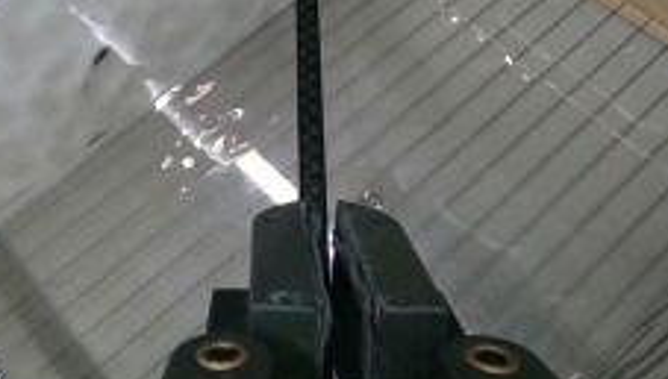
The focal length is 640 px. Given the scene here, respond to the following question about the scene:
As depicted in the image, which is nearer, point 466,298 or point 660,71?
point 466,298

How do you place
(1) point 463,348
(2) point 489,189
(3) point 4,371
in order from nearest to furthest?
(1) point 463,348 → (3) point 4,371 → (2) point 489,189

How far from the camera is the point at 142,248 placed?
18.7 centimetres

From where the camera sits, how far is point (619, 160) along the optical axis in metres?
0.203

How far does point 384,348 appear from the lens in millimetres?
74

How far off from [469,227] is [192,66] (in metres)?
0.102

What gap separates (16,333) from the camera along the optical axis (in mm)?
175

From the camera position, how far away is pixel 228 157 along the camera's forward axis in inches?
7.91

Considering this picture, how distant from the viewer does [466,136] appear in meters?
0.206

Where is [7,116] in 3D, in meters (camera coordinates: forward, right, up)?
(0.164, -0.088, 0.020)

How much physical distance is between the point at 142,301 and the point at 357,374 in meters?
0.118

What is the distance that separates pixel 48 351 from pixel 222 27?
11.4 centimetres

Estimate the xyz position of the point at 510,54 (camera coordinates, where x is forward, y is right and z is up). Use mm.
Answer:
(220, 57, 44)

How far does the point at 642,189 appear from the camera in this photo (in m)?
0.199

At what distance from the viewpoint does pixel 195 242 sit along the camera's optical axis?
0.189 meters

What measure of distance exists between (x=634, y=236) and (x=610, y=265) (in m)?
0.012

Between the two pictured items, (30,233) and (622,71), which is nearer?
(30,233)
